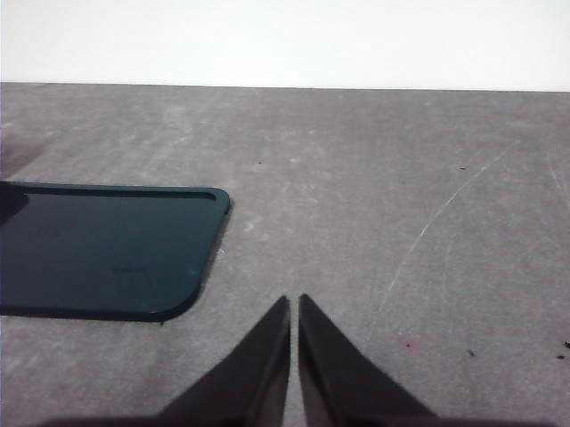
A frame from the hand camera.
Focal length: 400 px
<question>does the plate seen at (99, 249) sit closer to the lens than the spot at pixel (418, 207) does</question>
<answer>yes</answer>
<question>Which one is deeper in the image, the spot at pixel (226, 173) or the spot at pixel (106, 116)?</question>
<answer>spot at pixel (106, 116)</answer>
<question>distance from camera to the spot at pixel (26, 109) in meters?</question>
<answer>0.610</answer>
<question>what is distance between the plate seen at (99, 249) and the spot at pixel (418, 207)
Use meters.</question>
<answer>0.281</answer>
